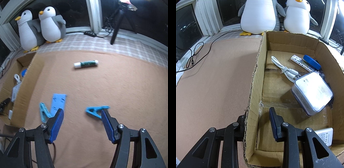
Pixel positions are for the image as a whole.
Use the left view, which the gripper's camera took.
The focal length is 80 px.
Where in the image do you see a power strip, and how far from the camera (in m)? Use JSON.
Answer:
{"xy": [90, 33], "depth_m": 0.331}

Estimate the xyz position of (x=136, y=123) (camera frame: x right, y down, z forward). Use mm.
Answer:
(128, 91, 144)

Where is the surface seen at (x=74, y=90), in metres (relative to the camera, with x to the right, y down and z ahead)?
(-0.025, 0.017, 0.210)

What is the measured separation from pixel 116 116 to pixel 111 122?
0.099 metres

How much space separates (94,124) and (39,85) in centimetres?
21.2

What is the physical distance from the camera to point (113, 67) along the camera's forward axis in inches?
8.94

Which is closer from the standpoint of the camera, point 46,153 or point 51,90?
point 46,153

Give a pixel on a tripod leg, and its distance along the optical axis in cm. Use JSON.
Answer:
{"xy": [115, 29], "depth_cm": 23.7}

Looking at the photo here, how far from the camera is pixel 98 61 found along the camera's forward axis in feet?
0.808

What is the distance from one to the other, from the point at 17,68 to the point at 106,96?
401 millimetres

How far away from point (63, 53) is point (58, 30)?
139 millimetres

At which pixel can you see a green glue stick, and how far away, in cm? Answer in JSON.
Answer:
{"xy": [85, 63], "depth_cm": 23.0}

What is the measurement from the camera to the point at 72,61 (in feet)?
0.859

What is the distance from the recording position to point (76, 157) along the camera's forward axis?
12.7cm

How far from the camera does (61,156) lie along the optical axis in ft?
0.424

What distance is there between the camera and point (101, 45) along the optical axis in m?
0.290

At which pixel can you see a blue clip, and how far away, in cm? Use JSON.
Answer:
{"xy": [96, 111], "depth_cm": 16.8}

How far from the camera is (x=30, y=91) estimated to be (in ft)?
0.718

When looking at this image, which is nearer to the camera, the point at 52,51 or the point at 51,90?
the point at 51,90

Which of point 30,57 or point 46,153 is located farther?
point 30,57

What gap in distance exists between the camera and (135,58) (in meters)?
0.233

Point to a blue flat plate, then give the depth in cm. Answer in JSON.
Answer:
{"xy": [58, 102], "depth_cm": 19.4}
